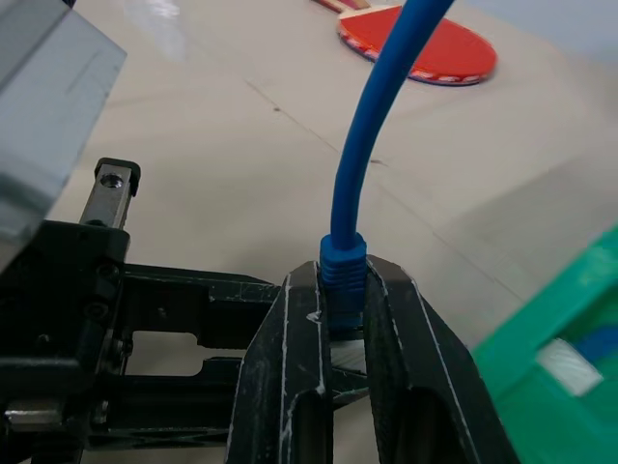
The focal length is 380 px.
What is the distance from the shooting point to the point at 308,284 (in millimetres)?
81

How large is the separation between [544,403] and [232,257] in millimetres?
127

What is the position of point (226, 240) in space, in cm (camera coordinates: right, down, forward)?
(-3.7, 0.4, 17.9)

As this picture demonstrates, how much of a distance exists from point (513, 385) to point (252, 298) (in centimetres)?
8.5

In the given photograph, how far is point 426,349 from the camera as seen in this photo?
6.3 centimetres

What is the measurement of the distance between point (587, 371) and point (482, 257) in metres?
0.069

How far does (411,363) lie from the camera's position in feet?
0.200

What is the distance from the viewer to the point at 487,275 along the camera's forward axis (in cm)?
18.9

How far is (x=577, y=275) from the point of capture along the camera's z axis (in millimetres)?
116

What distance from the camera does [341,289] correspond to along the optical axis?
0.086 m

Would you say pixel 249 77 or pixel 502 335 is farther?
pixel 249 77

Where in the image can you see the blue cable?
(362, 164)

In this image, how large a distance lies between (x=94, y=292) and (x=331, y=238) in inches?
2.18

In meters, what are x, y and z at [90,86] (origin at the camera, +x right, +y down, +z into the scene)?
(-0.038, -0.026, 0.066)

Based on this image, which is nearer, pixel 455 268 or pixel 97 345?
pixel 97 345

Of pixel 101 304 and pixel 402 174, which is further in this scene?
pixel 402 174

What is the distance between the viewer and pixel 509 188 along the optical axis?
23.5cm

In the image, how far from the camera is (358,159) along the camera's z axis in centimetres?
7.1
